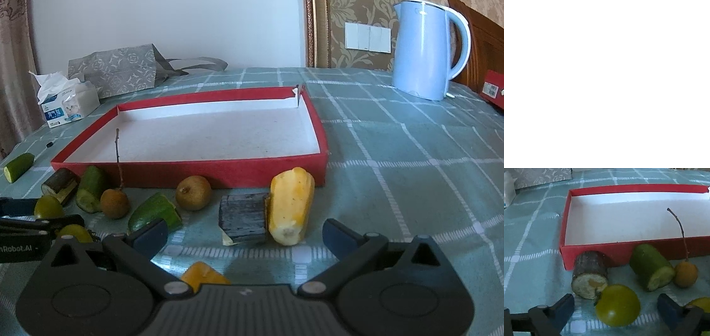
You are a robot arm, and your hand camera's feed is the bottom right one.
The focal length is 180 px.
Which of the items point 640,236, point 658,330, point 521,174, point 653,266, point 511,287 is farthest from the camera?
point 521,174

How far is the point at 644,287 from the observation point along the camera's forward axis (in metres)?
0.18

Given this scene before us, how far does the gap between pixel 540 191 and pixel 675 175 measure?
427 millimetres

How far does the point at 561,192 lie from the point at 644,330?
37.2 centimetres

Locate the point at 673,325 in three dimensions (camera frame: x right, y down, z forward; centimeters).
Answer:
(4.2, 4.7, 10.3)

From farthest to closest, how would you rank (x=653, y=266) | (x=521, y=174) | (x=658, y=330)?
(x=521, y=174) > (x=653, y=266) > (x=658, y=330)

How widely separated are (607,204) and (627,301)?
0.789ft

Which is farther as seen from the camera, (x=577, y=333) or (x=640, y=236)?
(x=640, y=236)

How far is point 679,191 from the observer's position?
347 mm

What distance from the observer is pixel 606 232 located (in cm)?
25.5

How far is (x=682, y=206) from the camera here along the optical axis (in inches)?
12.80

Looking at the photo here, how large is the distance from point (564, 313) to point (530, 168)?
46.2cm

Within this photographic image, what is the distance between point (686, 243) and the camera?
0.19m

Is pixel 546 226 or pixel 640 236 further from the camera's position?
pixel 546 226

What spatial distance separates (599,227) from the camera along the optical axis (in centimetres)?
26.8

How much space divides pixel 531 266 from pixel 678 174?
564 millimetres

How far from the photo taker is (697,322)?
0.250 feet

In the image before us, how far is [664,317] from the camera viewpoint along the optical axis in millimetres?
119

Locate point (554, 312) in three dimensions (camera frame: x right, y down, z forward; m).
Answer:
(-0.033, 0.037, 0.105)

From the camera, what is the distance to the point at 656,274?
15.8 cm

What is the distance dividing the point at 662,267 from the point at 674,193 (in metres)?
0.25

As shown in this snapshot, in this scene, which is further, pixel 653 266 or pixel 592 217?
pixel 592 217

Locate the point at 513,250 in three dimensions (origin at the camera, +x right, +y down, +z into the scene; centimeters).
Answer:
(-13.5, -0.2, 23.7)
